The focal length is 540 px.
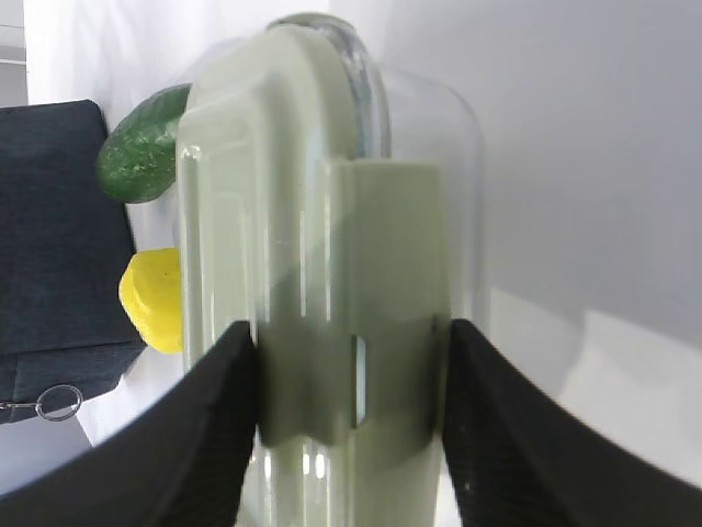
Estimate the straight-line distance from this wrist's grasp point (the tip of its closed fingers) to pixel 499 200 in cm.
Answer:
5.9

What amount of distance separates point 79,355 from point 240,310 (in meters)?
0.321

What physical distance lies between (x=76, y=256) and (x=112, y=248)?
2.6 cm

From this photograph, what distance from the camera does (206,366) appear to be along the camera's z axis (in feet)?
0.309

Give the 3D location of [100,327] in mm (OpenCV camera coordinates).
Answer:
(-183, 61, 392)

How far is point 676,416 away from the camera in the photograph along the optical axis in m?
0.109

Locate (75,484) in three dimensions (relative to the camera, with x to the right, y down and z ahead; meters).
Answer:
(-0.032, 0.028, 0.063)

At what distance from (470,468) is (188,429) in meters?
0.048

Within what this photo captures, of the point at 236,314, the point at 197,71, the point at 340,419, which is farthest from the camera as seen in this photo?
the point at 197,71

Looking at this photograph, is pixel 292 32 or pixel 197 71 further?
pixel 197 71

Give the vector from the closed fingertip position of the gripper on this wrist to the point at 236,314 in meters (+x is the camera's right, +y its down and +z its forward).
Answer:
(-0.027, -0.008, 0.007)

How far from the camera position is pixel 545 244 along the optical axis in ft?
0.433

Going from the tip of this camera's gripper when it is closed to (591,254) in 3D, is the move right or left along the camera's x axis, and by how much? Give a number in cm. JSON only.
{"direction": "right", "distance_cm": 5.5}

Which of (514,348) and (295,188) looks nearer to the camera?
(295,188)

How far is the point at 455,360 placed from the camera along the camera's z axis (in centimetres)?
10.1

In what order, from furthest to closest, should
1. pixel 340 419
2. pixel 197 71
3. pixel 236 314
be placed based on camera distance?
pixel 197 71
pixel 236 314
pixel 340 419

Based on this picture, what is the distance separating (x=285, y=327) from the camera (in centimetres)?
10.3

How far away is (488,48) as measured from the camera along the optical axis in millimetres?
143

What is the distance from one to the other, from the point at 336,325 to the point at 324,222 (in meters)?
0.018

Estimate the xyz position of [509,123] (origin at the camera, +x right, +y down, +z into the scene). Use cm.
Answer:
(4.0, -3.1, 13.9)

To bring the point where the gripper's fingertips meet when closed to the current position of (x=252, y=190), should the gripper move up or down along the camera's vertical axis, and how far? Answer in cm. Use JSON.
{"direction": "up", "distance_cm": 3.7}

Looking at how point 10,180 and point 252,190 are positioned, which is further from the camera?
point 10,180

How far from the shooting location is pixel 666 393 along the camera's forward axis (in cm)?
11.0

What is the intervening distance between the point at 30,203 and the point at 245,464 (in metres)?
0.371

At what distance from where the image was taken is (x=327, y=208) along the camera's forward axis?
0.094m

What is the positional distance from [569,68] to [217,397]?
0.342 feet

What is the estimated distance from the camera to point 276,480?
0.362 ft
